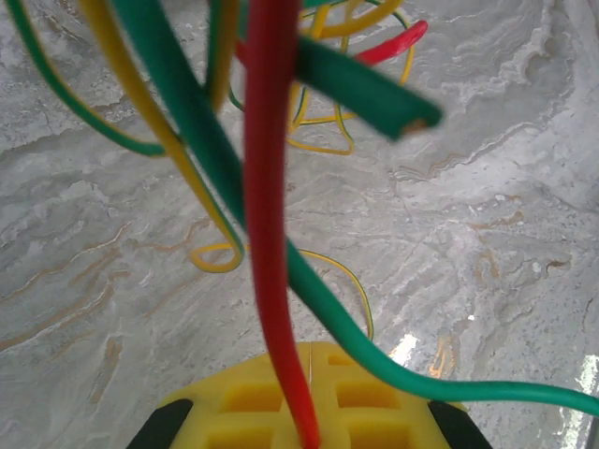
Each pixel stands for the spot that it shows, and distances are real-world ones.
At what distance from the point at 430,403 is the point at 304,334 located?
3.90 inches

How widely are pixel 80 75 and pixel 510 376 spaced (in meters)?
0.25

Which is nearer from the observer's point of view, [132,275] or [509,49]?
[132,275]

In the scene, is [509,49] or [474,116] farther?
[509,49]

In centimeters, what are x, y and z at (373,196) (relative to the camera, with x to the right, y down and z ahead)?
(3.5, -1.4, 18.4)

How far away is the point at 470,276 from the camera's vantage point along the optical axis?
0.18 m

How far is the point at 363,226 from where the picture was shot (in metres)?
0.18

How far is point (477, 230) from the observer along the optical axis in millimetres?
191

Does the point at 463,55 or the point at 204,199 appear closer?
the point at 204,199

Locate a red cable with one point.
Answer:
(270, 234)

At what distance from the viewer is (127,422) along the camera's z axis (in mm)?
135

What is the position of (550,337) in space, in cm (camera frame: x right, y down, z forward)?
(12.4, 5.6, 18.2)

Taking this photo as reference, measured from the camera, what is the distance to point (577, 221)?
0.21m

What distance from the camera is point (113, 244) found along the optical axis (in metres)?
0.15

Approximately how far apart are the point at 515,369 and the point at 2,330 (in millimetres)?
218

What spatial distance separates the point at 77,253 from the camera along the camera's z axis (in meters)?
0.15

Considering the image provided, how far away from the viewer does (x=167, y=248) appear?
6.13 inches

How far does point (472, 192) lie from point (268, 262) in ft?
0.60
